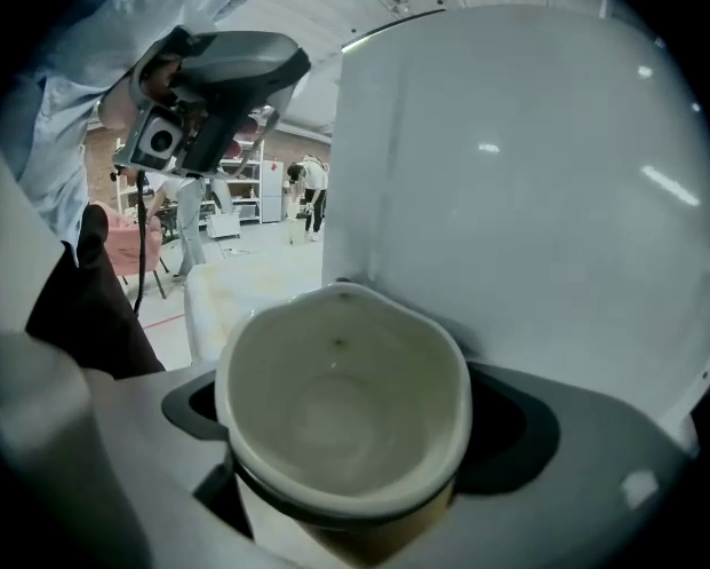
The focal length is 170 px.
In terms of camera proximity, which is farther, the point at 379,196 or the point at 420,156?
the point at 379,196

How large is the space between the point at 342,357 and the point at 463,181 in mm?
119

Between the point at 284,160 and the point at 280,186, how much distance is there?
2.213ft

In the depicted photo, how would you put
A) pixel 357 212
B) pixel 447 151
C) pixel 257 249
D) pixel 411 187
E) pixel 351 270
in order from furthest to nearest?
pixel 257 249 → pixel 351 270 → pixel 357 212 → pixel 411 187 → pixel 447 151

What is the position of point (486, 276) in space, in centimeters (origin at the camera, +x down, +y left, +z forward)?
(-0.4, -6.5, 7.4)

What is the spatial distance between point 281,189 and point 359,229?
4812 mm

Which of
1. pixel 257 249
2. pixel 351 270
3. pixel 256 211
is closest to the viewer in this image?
pixel 351 270

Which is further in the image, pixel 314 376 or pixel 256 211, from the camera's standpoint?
pixel 256 211

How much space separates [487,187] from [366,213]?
2.96 inches

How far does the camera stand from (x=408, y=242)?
0.10 m

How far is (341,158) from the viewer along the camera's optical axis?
11.4 cm

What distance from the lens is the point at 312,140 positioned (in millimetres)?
3844

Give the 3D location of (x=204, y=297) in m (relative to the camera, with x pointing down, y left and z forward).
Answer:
(0.016, 0.172, 0.158)

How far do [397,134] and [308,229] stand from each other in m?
2.85

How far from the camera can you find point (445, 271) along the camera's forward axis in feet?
0.29

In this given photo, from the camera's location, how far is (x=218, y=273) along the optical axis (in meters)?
0.21

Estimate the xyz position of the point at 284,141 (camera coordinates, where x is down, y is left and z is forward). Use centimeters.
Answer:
(-358.9, 175.3, 334.5)

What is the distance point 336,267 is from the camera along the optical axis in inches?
6.03

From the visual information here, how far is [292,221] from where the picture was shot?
242.0cm

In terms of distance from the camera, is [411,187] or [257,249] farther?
[257,249]

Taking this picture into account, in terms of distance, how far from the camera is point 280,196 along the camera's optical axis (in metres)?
3.90

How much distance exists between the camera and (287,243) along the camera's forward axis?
2567mm

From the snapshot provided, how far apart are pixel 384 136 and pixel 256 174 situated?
4.58m
